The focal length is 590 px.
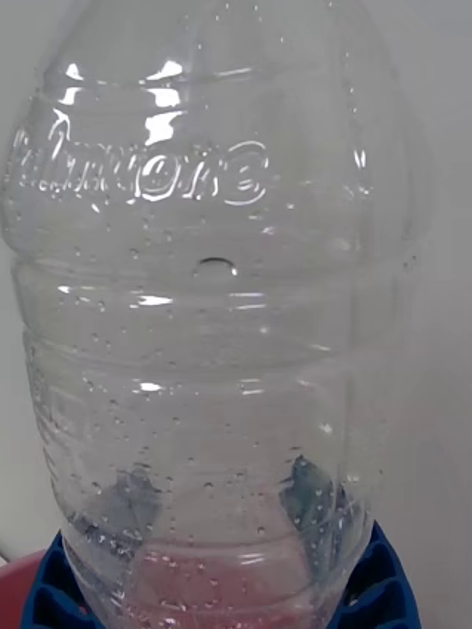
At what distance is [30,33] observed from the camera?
0.330 metres

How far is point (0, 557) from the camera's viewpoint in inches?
21.39

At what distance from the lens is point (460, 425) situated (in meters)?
0.286

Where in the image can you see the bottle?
(218, 292)

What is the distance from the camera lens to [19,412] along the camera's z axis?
467 mm

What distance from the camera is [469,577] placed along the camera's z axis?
31.4 cm

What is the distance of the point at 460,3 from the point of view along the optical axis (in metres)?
0.225

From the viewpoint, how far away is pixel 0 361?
465 mm
